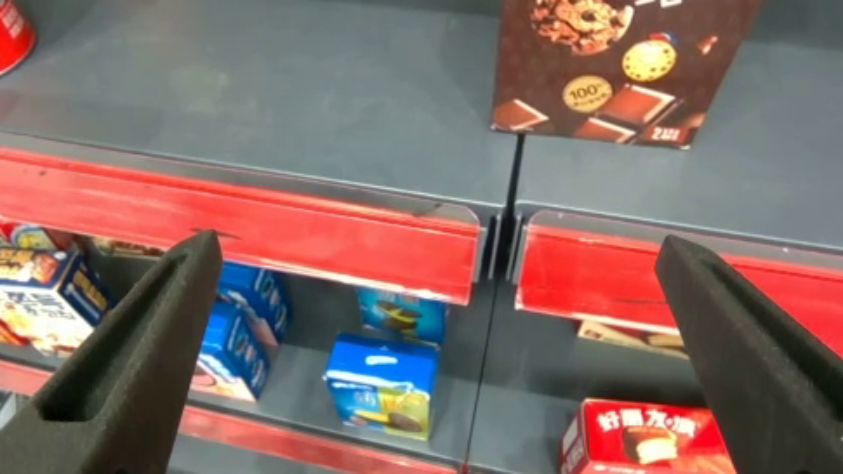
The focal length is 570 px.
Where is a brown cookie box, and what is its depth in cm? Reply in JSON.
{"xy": [624, 44], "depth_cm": 22.1}
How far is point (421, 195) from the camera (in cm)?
25.6
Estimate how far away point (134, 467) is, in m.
0.082
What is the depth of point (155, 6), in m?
0.352
